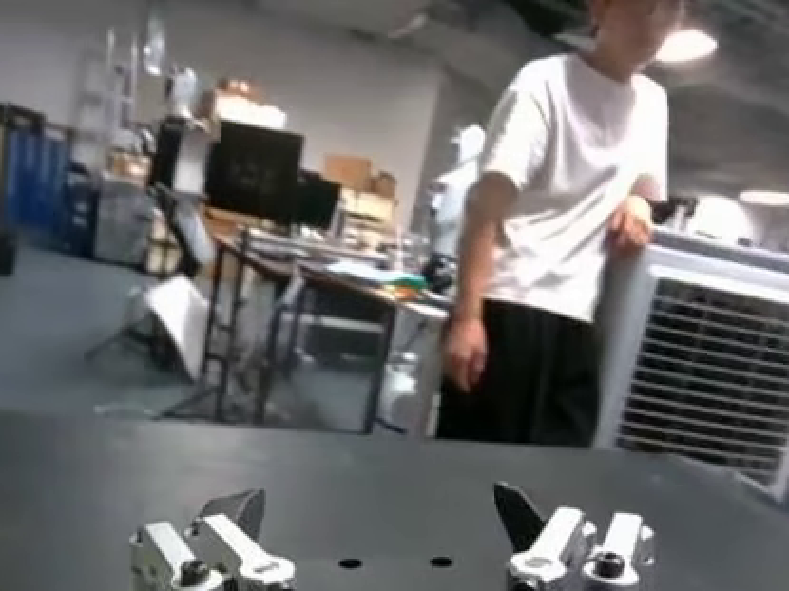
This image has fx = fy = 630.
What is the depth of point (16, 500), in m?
0.450
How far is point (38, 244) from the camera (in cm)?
626.4
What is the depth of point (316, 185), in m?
4.155
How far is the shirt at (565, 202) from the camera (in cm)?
130.2
